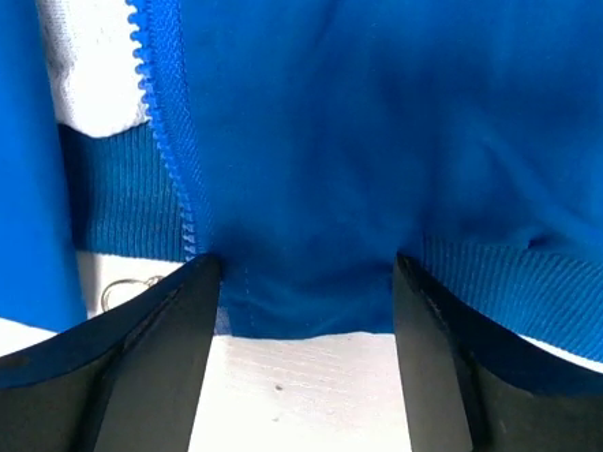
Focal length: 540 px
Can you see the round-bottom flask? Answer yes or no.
No
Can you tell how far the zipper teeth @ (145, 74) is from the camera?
Its depth is about 12.5 cm.
